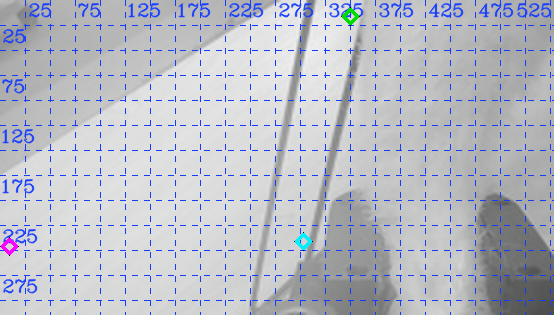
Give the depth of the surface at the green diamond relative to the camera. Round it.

46 cm, roughly.

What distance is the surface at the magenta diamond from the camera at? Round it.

Maybe 36 cm.

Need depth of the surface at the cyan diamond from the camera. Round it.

The surface at the cyan diamond sits about 31 cm away.

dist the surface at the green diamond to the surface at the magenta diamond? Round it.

30 cm or so.

